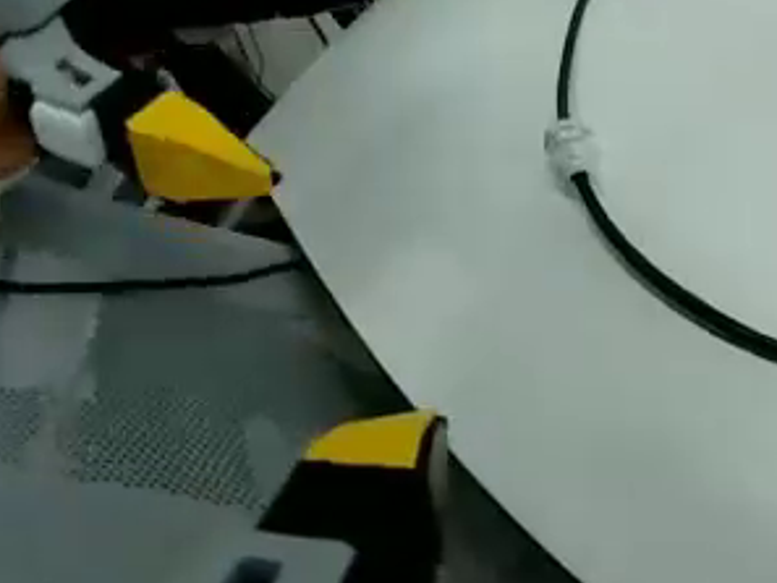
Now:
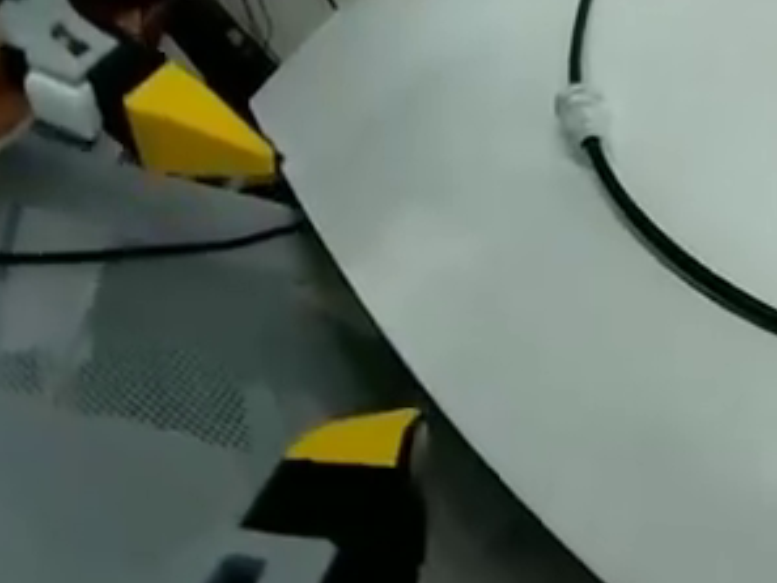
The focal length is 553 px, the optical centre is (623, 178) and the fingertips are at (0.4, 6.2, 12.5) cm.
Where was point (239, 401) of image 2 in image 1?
[240, 439]
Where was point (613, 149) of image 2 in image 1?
[601, 182]
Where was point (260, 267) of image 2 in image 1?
[258, 303]
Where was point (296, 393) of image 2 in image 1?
[298, 428]
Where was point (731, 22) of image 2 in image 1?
[713, 52]
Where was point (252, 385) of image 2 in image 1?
[253, 419]
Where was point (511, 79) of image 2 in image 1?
[500, 114]
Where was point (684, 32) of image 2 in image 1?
[667, 64]
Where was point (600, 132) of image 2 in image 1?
[589, 166]
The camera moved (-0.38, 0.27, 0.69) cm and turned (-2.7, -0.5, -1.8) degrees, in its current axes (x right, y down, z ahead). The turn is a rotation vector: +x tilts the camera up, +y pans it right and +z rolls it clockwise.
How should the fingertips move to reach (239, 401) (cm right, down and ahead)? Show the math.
In image 1: (240, 439)
Lens distortion: too large to triangulate
Estimated depth ≈ 18.7 cm
Right of the camera ≈ -17.1 cm
Down from the camera ≈ 9.9 cm
Offset = (right, down, depth) − fingertips = (-17.1, 9.9, 18.7) − (0.4, 6.2, 12.5) = (-17.5, 3.7, 6.2) cm
Would the fingertips close on that exact spot? no
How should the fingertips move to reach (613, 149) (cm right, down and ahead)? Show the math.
In image 1: (601, 182)
Lens distortion: small
Corrected for the turn = (601, 182) rotated by (2.7, 0.5, 1.8) degrees = (606, 155)
Shift in x = 606 − 613 = -7 px, too small to triangulate
Estimated depth ≈ 25.7 cm
Right of the camera = (x − centre x) × depth / focal length = (613 − 623) × 25.7 / 553 = -0.5 cm
Down from the camera = (y − centre y) × depth / focal length = (149 − 178) × 25.7 / 553 = -1.3 cm
Offset = (right, down, depth) − fingertips = (-0.5, -1.3, 25.7) − (0.4, 6.2, 12.5) = (-0.9, -7.5, 13.2) cm
Would the fingertips close on that exact spot? no
